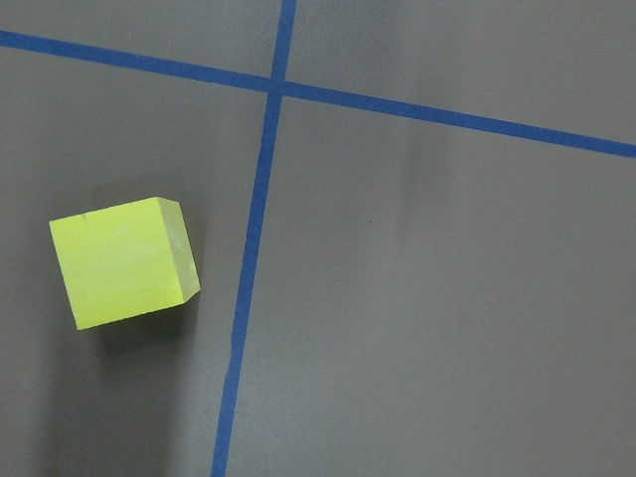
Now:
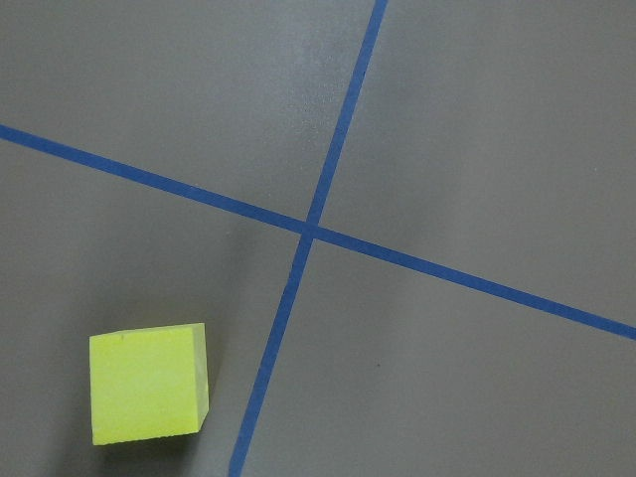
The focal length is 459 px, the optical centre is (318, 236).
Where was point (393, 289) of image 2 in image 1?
[377, 140]
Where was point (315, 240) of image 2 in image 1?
[284, 98]
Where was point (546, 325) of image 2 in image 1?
[547, 157]
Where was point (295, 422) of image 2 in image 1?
[292, 291]
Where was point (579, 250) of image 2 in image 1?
[580, 70]
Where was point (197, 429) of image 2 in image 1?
[182, 301]
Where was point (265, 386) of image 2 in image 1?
[255, 259]
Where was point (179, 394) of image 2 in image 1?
[156, 267]
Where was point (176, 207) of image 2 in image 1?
[124, 80]
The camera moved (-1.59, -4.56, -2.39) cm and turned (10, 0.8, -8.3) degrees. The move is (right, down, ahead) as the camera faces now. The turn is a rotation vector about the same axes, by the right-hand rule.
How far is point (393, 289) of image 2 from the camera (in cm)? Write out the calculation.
Same point in image 1: (377, 140)
Lens distortion: small
With the camera's turn undone = (377, 140) rotated by (-10, -0.8, 8.3) degrees = (377, 230)
Shift in y = 230 − 289 = -59 px
Pixels from centre = 230 − 236 = -6 px
Depth = (focal length × move down − pixels from centre × move ahead) / shift = (459 × (-4.56) − (-6) × (-2.39)) / (-59) = (-2093.04 − 14.34) / (-59) = -2107.38 / (-59) = 35.7 cm
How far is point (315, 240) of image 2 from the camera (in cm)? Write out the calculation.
Same point in image 1: (284, 98)
Lens distortion: small
With the camera's turn undone = (284, 98) rotated by (-10, -0.8, 8.3) degrees = (293, 178)
Shift in y = 178 − 240 = -62 px
Pixels from centre = 178 − 236 = -58 px
Depth = (focal length × move down − pixels from centre × move ahead) / shift = (459 × (-4.56) − (-58) × (-2.39)) / (-62) = (-2093.04 − 138.62) / (-62) = -2231.66 / (-62) = 36.0 cm
